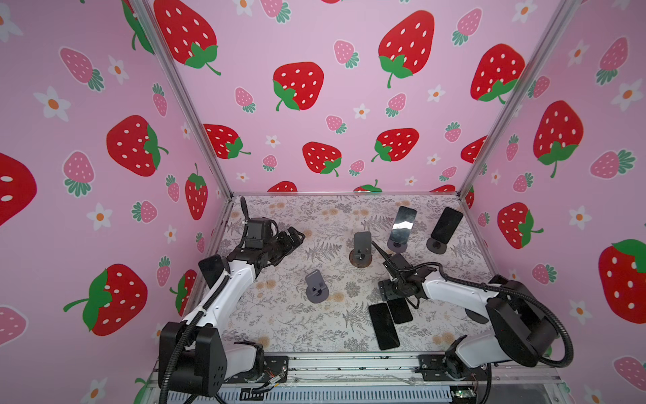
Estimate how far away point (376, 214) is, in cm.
115.4
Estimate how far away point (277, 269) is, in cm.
97.2
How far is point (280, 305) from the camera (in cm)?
88.2
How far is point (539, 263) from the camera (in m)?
0.803
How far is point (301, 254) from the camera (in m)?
1.018
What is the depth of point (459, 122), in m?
0.987
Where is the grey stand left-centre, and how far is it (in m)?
(317, 292), 0.859 m
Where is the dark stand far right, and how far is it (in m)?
(437, 247), 1.038 m
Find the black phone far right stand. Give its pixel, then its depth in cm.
(449, 220), 93.4 cm
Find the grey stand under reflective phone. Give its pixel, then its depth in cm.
(396, 246), 103.9 cm
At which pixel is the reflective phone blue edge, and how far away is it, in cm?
(402, 232), 97.3 cm
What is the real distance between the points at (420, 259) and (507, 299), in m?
0.508
